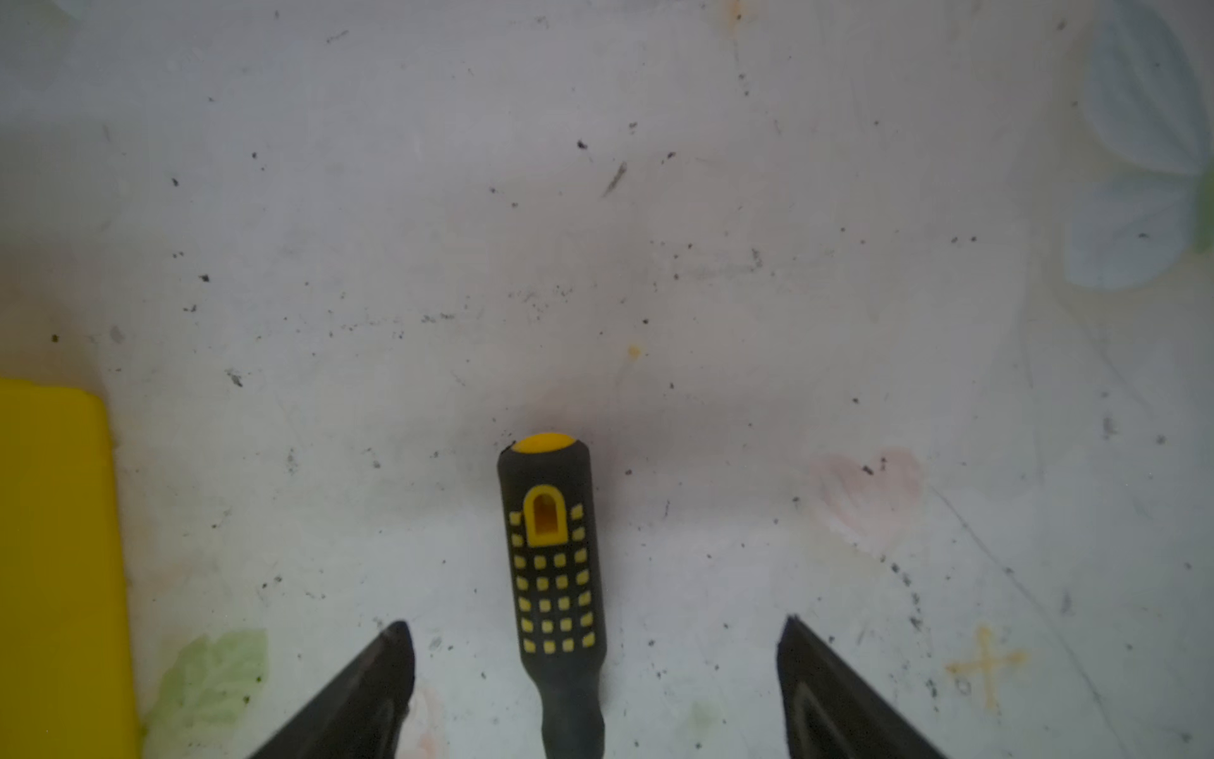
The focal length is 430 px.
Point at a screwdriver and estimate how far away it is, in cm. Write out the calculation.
Location: (545, 462)
Opposite edges: (514, 601), (601, 593)
Apparent size = √((601 - 514)² + (601 - 593)²) = 87 px
True size ≈ 2.4 cm
Depth = focal length · true size / apparent size = 430 · 2.4 / 87 = 11.9 cm
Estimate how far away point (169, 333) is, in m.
0.135
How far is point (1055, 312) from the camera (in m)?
0.131
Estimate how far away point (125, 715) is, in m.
0.137
